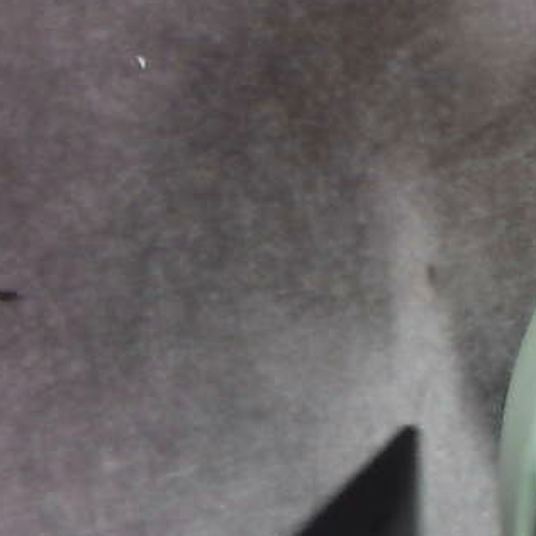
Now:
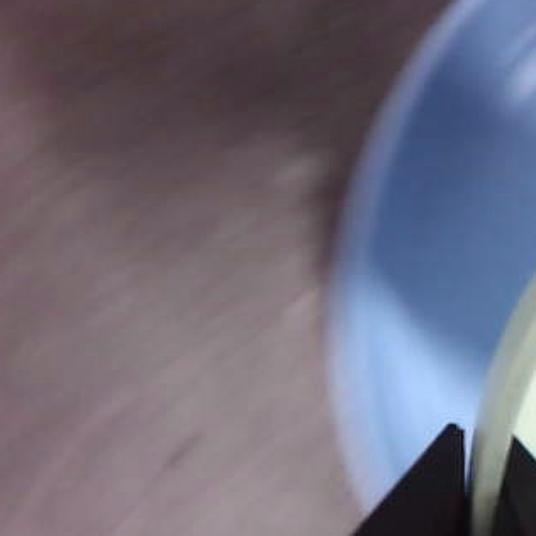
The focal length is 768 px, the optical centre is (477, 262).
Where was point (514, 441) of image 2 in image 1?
on the gripper
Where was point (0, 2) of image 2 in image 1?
out of view
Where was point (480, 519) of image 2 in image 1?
on the gripper
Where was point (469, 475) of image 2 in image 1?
on the gripper
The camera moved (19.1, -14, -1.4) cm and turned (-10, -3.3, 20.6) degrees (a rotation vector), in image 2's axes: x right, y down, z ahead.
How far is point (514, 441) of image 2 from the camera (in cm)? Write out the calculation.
Match in image 1: it moves with the camera, so can't triangulate
Estimated depth ≈ 11.5 cm
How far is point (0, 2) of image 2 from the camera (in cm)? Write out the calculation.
Match in image 1: out of view, so can't triangulate
Estimated depth ≈ 15.6 cm
